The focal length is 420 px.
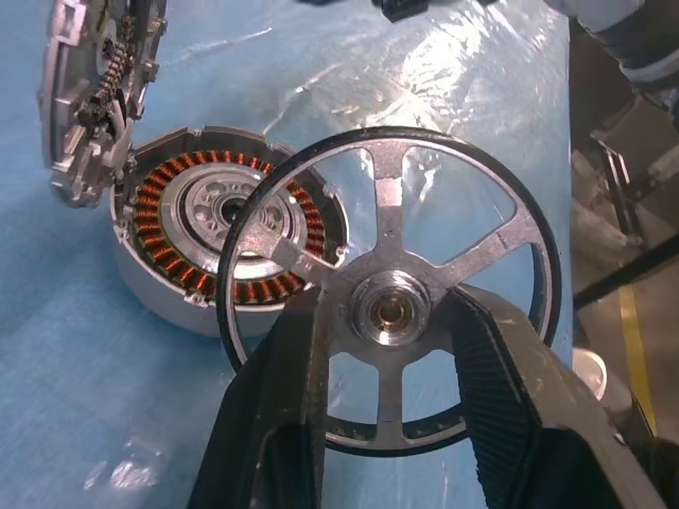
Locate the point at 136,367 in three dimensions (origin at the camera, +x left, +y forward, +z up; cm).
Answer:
(7.4, 14.9, -4.0)

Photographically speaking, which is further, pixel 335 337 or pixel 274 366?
pixel 335 337

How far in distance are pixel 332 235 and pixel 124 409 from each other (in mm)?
102

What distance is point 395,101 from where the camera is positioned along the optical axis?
34.0cm

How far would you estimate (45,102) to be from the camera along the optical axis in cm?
8.6

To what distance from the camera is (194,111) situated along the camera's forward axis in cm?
23.8

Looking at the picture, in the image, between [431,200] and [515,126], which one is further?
[515,126]

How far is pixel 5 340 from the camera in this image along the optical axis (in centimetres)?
13.8

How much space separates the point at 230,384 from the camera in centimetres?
6.9

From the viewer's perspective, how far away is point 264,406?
6.1 cm

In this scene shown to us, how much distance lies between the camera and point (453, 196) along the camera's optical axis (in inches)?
11.43

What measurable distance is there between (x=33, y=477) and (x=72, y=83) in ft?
0.37

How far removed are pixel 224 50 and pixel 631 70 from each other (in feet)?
0.92

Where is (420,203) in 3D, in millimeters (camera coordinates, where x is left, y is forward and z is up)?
(-52, 271, 35)

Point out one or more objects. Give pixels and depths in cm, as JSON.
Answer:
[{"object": "spoked rotor", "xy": [389, 288], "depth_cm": 9.4}]

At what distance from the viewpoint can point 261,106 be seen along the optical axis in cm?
26.6

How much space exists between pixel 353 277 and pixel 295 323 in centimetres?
2.3

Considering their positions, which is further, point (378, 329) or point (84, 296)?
point (84, 296)
